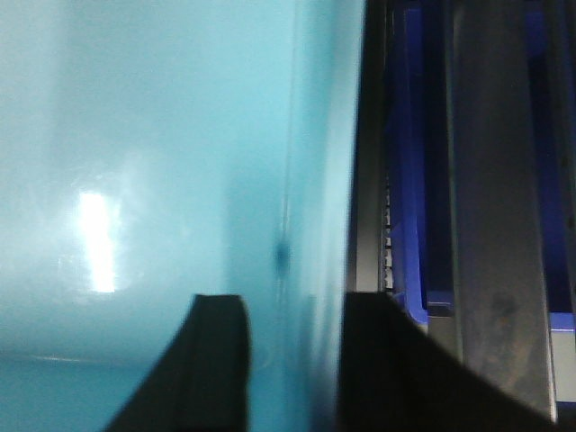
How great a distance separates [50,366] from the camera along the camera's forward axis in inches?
7.52

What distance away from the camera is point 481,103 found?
214 mm

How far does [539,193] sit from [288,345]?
0.13 metres

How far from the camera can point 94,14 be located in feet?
0.65

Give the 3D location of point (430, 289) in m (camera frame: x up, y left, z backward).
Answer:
(-0.045, -0.073, -0.228)

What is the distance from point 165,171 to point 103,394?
0.10 m

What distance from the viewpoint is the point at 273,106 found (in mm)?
201

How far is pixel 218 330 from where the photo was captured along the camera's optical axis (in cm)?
9.2

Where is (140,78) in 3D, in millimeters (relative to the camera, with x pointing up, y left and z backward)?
(52, 63, -191)

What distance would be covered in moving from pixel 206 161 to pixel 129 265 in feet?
0.18

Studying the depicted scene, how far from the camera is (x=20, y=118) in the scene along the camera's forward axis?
200 mm

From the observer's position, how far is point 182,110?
19.0 centimetres

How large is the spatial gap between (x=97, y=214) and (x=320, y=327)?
0.14m

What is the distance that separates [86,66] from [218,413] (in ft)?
0.57

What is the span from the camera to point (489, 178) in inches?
8.14

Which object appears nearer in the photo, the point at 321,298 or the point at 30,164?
the point at 321,298

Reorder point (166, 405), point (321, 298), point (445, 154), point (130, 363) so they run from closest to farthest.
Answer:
1. point (166, 405)
2. point (321, 298)
3. point (130, 363)
4. point (445, 154)

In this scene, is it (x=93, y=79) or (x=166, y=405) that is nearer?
(x=166, y=405)

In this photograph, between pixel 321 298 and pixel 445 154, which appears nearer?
pixel 321 298

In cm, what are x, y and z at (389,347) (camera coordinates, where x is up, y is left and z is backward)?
(-2.8, -1.9, -8.5)

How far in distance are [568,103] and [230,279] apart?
0.640 feet

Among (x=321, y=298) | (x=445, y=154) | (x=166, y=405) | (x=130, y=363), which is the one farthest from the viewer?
(x=445, y=154)

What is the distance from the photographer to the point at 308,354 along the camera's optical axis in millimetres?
163
